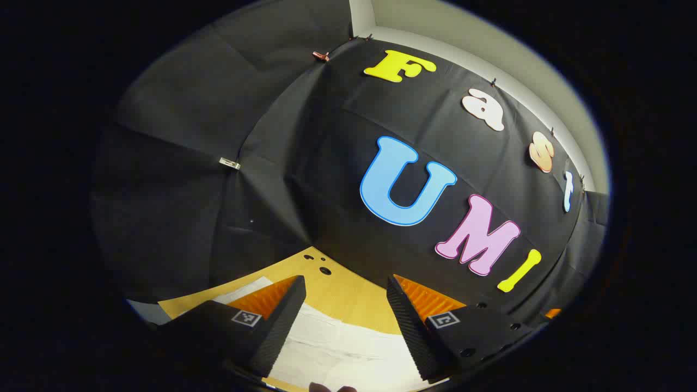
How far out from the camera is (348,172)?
0.630 m

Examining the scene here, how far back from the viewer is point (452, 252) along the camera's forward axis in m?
0.574

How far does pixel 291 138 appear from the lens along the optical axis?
0.643 metres

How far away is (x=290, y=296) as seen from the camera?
96 millimetres

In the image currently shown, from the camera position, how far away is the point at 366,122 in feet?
1.859

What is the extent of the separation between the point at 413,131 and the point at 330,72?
47.9 centimetres

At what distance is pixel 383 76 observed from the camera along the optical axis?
19.83 inches

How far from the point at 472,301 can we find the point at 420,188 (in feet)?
2.512

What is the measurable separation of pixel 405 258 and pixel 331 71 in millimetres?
963

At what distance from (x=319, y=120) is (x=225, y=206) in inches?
21.79

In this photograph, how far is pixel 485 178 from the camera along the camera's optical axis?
488 millimetres

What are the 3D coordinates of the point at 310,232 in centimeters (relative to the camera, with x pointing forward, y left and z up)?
(75.0, 17.2, -15.0)

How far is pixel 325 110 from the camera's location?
0.600 meters

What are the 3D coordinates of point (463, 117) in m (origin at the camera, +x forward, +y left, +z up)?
(0.468, -0.419, 0.357)

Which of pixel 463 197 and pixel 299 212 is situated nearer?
pixel 463 197

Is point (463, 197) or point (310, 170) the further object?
point (310, 170)

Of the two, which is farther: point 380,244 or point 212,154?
point 380,244
